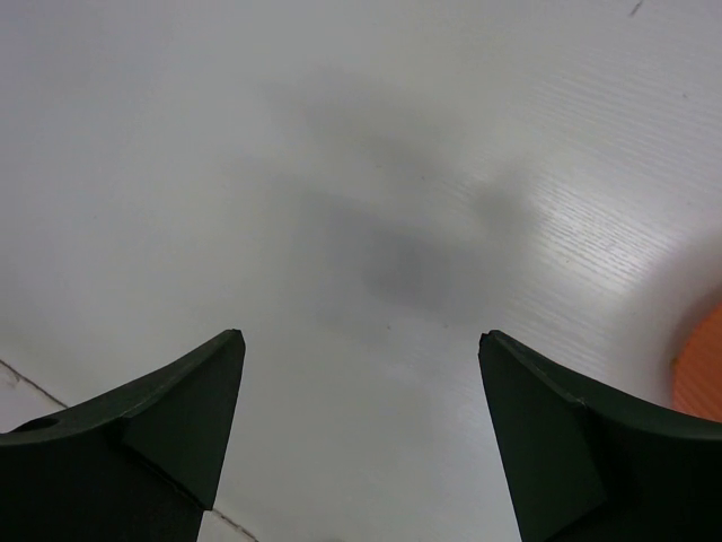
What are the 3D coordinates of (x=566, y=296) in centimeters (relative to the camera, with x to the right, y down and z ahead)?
(12.8, 1.3, 28.6)

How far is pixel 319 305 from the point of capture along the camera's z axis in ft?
1.099

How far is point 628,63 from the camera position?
25.5cm

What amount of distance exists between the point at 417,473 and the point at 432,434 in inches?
1.41

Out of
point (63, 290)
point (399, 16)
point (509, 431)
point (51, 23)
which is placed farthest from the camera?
point (63, 290)

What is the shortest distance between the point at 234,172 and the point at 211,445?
0.851 ft

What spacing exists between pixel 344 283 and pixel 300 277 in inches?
1.38

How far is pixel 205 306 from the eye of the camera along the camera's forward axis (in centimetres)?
36.3

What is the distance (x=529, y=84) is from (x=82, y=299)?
15.95 inches

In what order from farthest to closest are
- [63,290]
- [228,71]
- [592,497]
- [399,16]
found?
[63,290] → [228,71] → [399,16] → [592,497]

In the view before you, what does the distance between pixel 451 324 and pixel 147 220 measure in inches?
10.24

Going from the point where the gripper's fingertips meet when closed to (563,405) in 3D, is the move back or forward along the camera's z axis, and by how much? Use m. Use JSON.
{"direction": "back", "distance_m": 0.062}

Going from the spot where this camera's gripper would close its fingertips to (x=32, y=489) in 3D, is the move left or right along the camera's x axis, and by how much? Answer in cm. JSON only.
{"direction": "left", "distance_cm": 3.9}

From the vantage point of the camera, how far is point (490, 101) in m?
0.279

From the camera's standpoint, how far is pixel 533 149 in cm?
27.7

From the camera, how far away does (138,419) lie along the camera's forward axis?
3.16 inches

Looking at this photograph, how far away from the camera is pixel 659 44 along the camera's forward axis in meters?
0.250

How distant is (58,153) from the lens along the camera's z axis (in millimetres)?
379

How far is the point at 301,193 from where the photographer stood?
1.063 ft

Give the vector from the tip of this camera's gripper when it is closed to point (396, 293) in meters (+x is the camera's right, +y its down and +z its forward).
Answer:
(0.022, -0.010, 0.168)

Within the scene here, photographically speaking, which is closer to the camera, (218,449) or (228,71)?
(218,449)

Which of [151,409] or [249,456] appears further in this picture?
[249,456]

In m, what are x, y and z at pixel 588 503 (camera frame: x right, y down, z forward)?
(0.039, 0.040, 0.078)

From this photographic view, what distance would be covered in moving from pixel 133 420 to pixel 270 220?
10.52 inches

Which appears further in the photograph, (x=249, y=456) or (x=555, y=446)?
(x=249, y=456)

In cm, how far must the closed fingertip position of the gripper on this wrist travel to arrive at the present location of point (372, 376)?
19.2

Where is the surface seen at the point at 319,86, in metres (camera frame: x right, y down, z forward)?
(-0.034, -0.132, 0.307)
